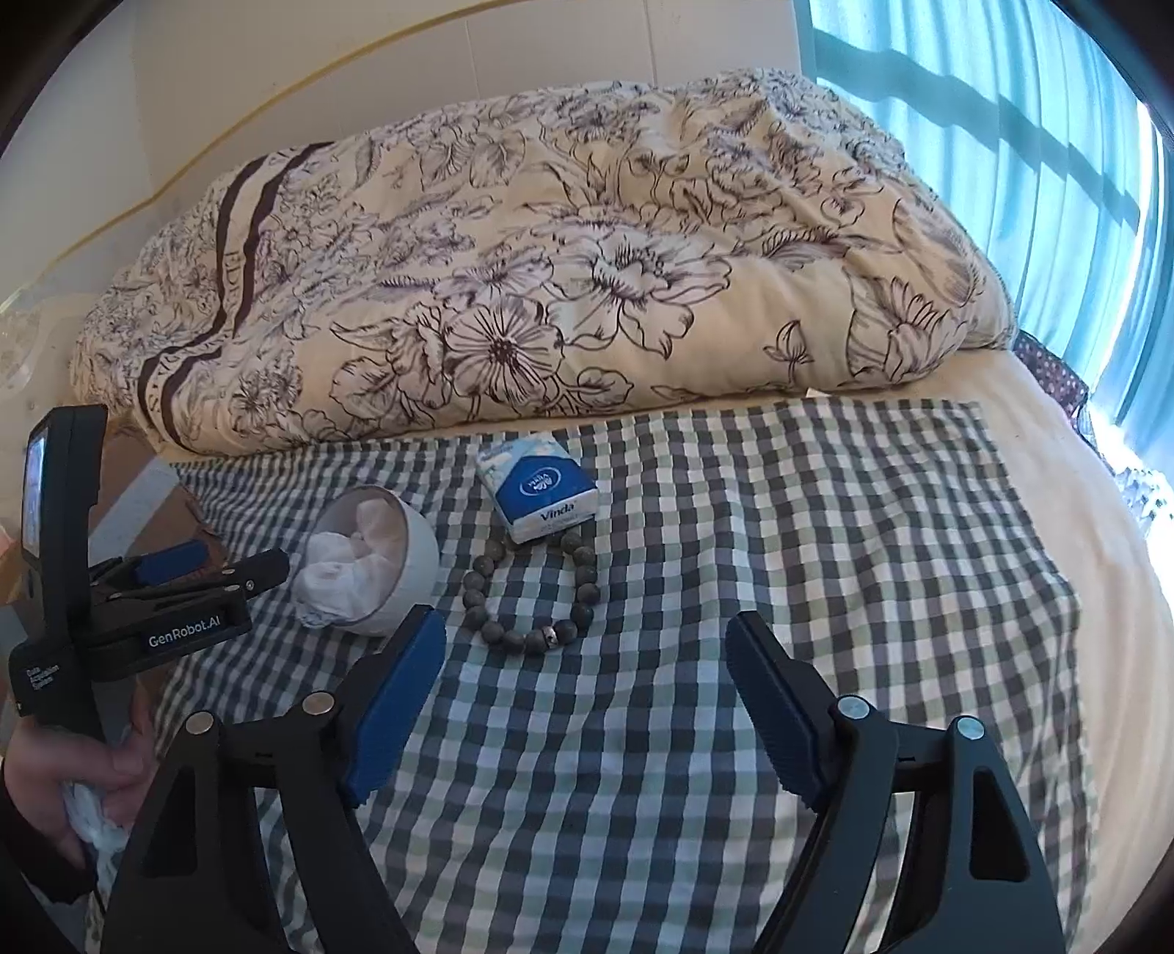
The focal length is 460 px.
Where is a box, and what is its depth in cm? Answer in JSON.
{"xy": [540, 488], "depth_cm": 24.7}
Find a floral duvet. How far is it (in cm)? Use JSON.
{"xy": [621, 246], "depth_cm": 31.0}
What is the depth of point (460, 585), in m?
0.24
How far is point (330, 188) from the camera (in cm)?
49.3
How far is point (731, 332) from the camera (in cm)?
26.6
